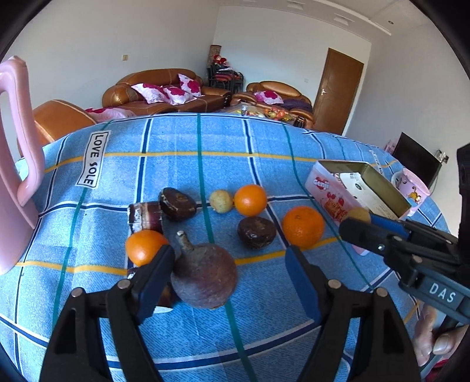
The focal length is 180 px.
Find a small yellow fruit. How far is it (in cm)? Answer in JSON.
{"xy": [221, 200], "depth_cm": 18.8}
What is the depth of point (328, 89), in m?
3.006
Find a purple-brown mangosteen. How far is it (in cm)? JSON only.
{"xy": [204, 275], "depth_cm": 10.0}
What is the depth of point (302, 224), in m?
0.166
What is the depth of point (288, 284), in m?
0.143
